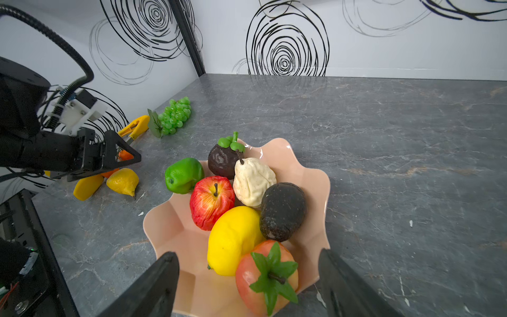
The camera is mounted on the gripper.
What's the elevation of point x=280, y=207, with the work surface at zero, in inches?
3.3 inches
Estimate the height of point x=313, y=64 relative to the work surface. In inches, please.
0.6 inches
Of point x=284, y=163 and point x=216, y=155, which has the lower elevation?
point x=284, y=163
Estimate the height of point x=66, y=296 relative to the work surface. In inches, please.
0.0 inches
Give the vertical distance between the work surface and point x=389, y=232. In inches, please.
0.0 inches
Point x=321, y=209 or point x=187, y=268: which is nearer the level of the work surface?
point x=187, y=268
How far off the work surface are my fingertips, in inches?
6.4 inches
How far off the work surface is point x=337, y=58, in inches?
1.2 inches
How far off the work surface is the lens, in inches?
10.3 inches
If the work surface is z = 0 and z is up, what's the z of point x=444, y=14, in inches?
4.3 inches
